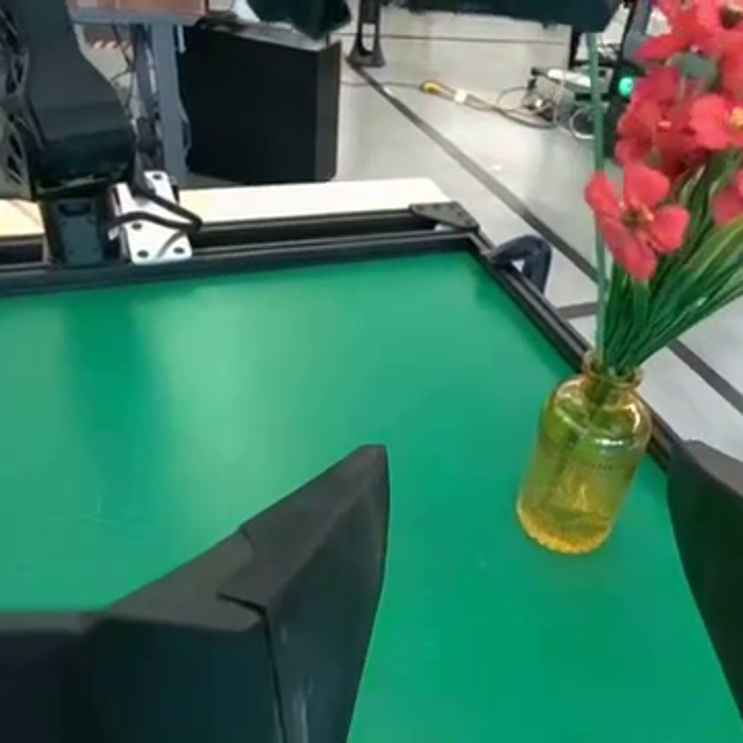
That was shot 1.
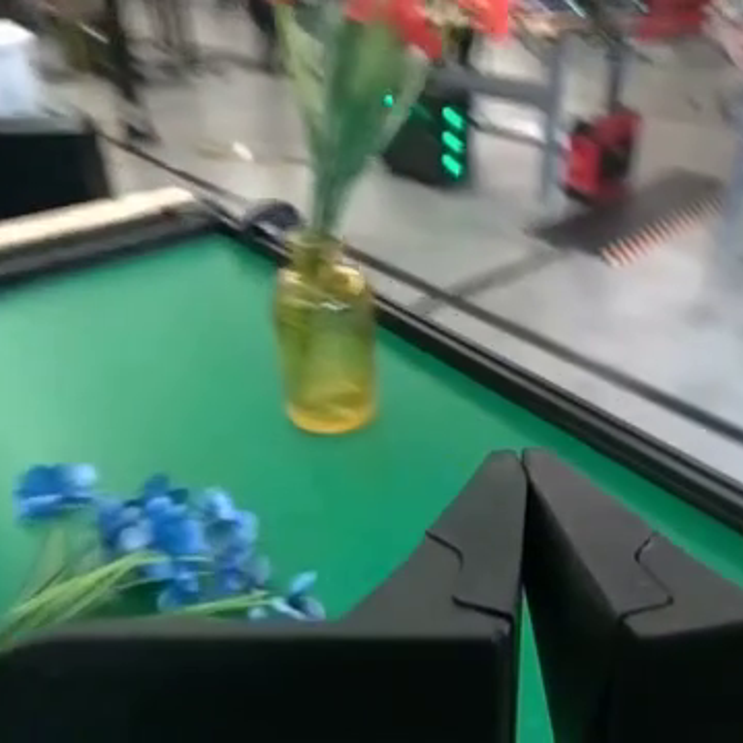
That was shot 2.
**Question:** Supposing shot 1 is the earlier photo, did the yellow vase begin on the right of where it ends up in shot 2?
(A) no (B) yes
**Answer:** (B) yes

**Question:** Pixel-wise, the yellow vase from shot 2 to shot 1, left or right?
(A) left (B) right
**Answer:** (B) right

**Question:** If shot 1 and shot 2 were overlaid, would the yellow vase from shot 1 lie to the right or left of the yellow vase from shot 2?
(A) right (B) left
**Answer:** (A) right

